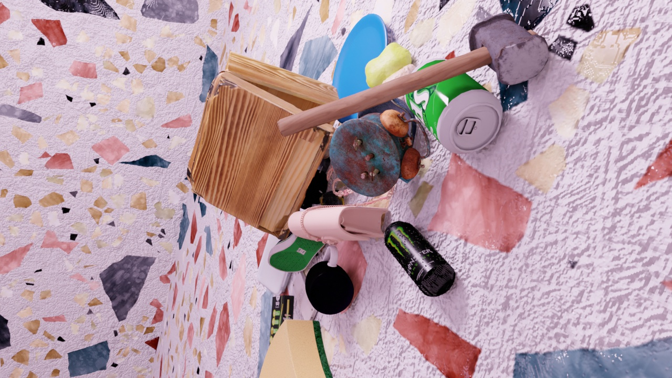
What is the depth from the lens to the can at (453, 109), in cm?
64.8
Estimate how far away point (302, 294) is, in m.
1.067
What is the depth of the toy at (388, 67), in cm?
83.5
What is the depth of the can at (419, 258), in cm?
68.9
